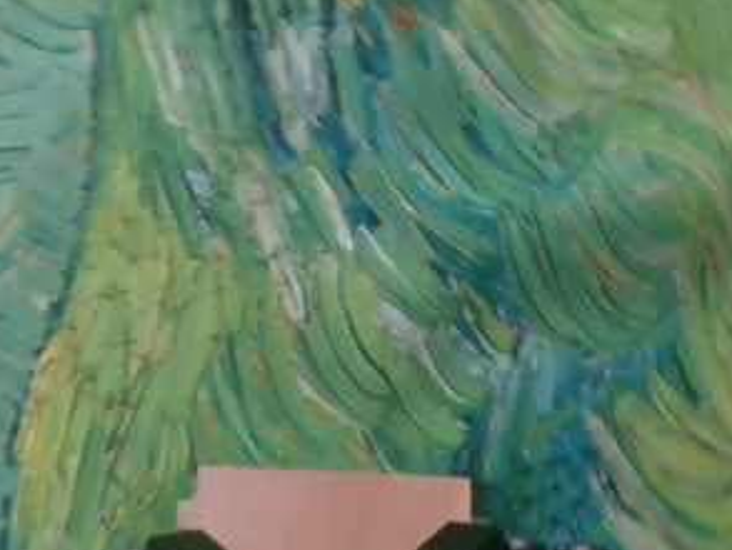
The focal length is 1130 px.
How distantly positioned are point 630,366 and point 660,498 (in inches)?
1.72

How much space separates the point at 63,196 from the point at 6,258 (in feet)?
0.09

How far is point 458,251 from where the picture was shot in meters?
0.38

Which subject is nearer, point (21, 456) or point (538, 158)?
point (21, 456)

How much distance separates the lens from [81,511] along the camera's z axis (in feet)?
1.20

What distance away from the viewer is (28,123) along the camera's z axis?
384 millimetres

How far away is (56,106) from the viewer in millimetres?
385

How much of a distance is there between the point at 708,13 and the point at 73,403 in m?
0.26

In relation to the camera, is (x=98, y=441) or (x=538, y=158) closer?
(x=98, y=441)

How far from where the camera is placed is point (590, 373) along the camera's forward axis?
382 mm

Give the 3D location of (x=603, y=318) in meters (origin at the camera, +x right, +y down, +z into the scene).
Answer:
(0.080, 0.015, 0.385)

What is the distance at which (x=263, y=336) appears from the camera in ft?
1.24

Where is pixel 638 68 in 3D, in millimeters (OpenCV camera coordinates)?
(96, -73, 399)

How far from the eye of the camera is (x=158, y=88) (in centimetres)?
38.8

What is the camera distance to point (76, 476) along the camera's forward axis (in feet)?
1.20

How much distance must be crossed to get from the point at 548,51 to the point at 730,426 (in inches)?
5.60

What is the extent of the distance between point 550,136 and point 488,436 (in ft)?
0.35

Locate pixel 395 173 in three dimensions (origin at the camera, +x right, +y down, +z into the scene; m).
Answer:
(0.010, -0.035, 0.388)

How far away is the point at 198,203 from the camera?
38.3cm

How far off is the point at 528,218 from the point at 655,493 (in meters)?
0.10
